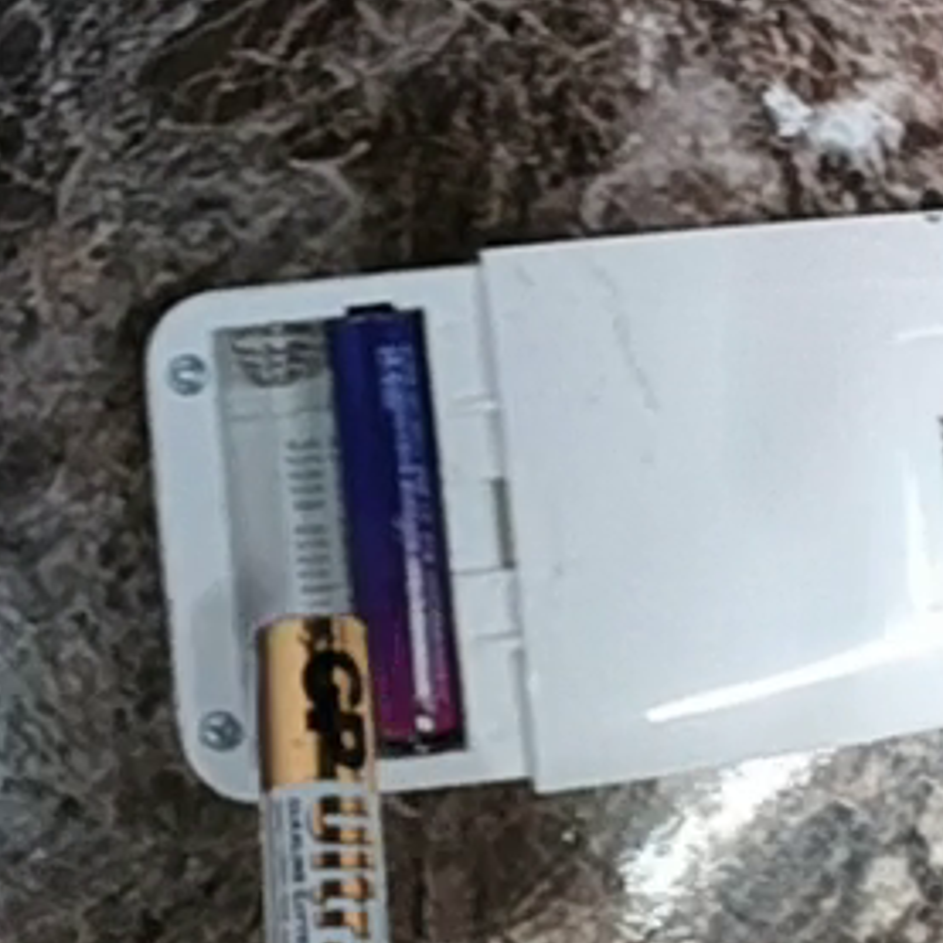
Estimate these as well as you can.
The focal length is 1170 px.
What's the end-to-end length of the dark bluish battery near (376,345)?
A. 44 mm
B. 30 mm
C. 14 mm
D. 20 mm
A
